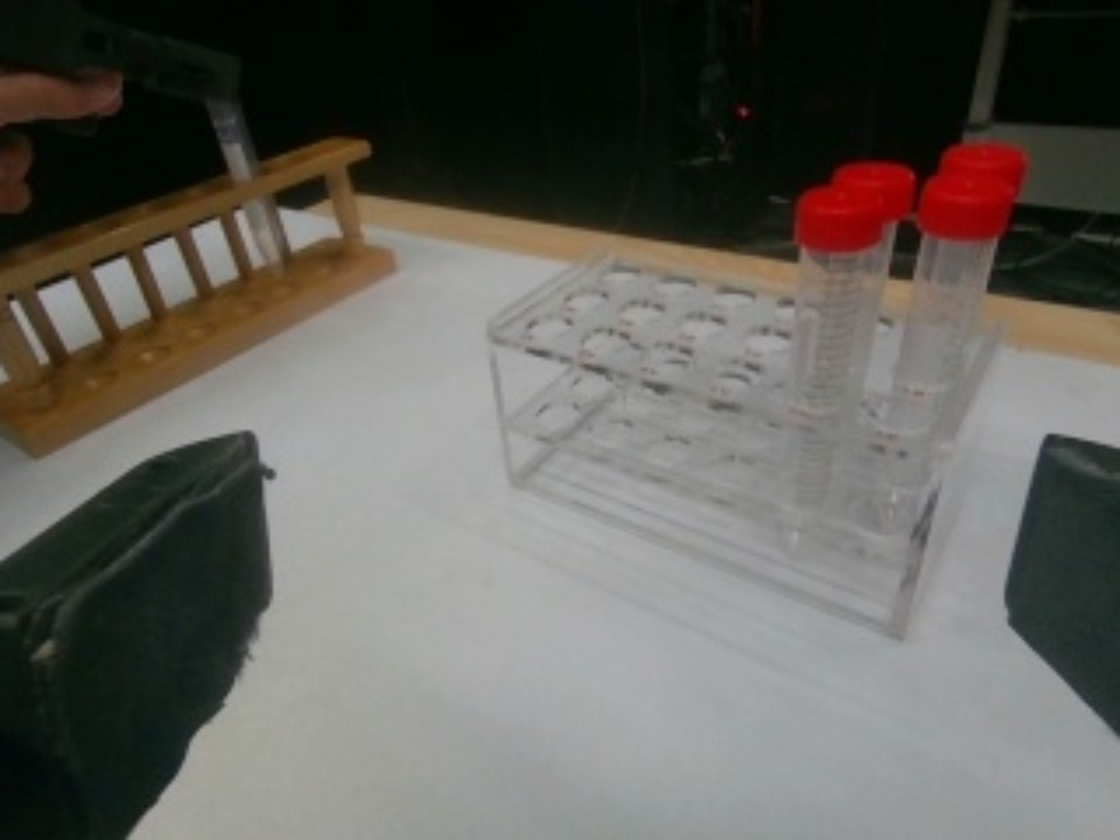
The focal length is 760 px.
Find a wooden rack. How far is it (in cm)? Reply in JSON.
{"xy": [68, 393], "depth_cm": 38.0}
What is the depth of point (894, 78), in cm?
146.1
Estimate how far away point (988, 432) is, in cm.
30.8
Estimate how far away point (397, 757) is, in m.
0.214
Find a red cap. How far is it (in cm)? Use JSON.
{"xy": [841, 218], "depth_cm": 18.2}
